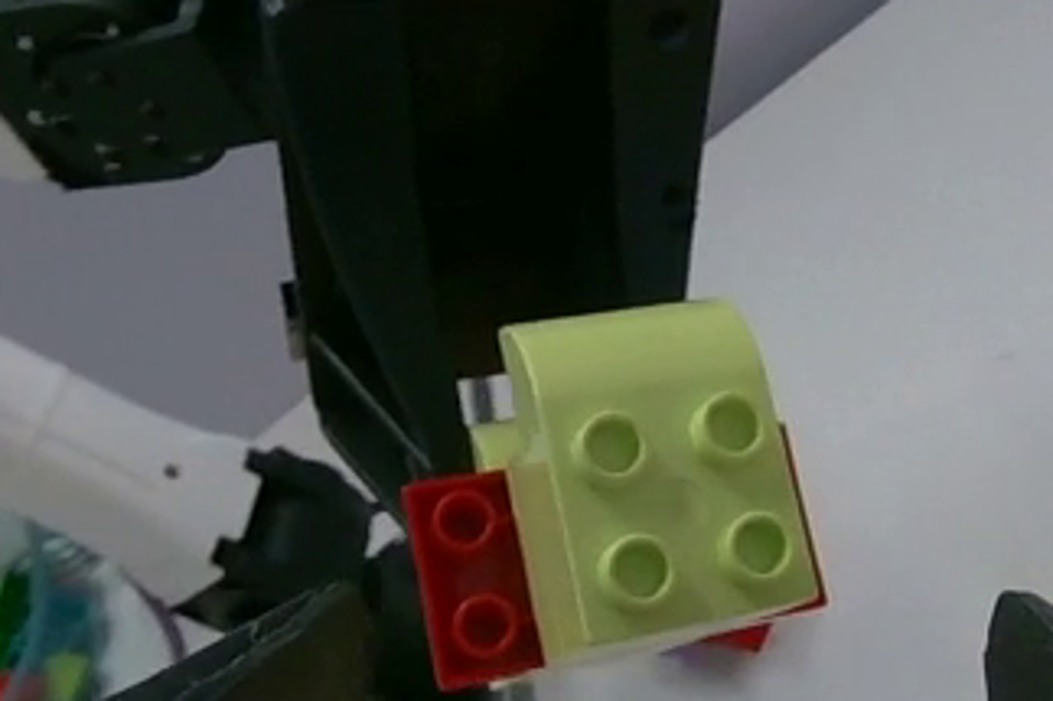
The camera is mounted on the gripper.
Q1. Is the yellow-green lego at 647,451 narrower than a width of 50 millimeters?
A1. yes

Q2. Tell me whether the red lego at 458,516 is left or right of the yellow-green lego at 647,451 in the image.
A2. left

